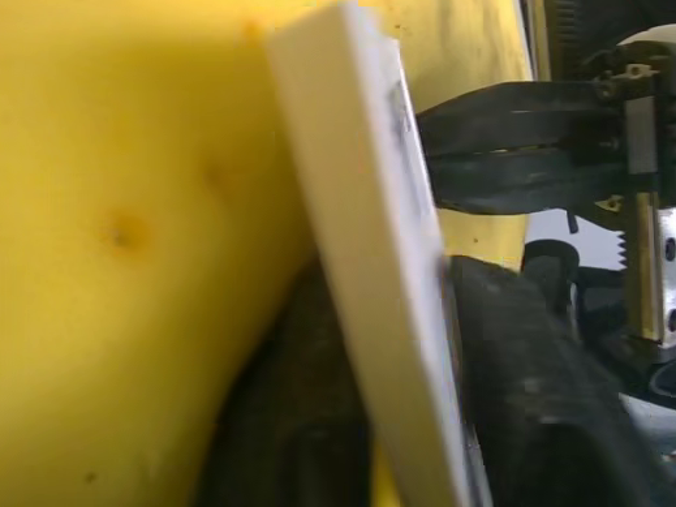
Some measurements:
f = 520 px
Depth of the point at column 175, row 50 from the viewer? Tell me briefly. About 64 mm from the camera.
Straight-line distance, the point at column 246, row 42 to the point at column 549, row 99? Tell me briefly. About 77 mm.
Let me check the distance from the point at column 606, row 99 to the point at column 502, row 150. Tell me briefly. Around 35 mm, point to point.
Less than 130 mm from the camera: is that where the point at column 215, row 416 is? yes
